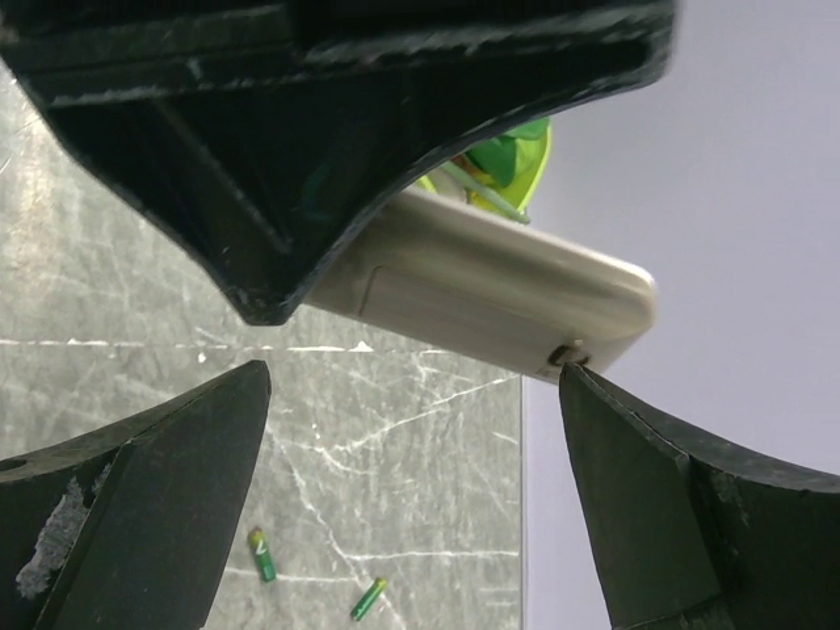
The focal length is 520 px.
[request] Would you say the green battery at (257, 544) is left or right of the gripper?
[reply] left
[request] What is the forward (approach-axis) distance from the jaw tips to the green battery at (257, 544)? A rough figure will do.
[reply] around 4 cm
